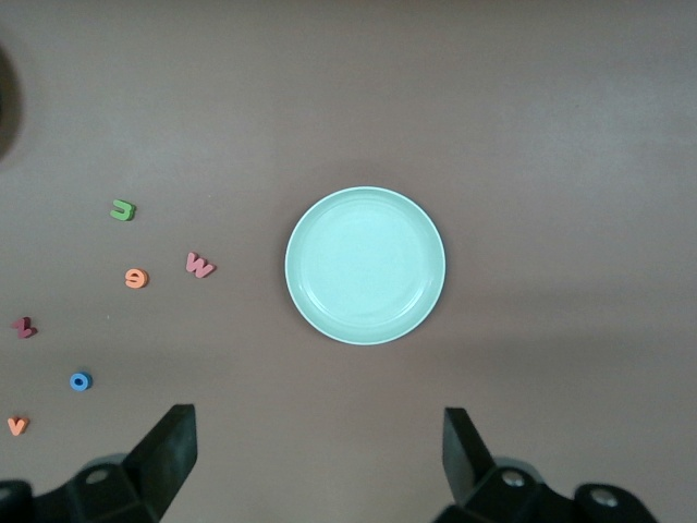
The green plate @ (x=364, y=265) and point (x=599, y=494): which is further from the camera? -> The green plate @ (x=364, y=265)
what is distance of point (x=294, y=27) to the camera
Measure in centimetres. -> About 50.9 centimetres
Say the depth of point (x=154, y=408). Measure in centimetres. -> About 58.1 centimetres
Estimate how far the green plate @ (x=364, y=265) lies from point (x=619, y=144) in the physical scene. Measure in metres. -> About 0.352 metres
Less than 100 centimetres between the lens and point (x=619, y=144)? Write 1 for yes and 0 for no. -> 1
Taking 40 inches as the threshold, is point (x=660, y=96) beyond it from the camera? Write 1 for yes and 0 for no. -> 0
